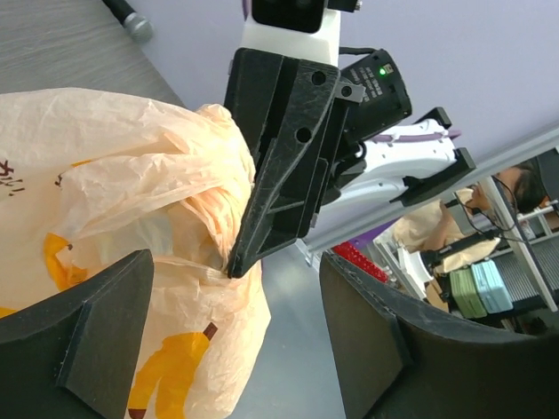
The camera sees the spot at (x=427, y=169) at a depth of 499 mm.
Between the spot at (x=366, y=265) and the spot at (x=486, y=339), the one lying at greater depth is the spot at (x=366, y=265).
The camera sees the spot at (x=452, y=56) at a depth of 657 mm.
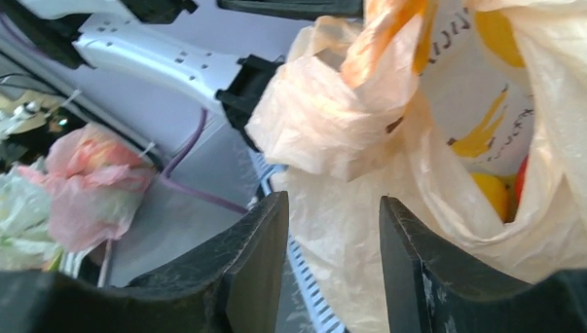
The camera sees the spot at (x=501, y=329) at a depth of 44 mm.
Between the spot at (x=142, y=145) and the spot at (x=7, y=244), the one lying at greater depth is the spot at (x=7, y=244).
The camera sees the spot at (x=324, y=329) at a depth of 390 mm.
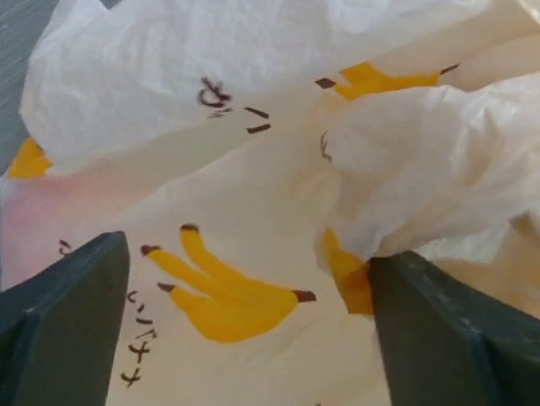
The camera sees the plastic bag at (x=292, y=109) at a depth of 127 mm.
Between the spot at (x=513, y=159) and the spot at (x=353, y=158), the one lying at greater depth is the spot at (x=353, y=158).
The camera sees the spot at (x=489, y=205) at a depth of 99 mm.
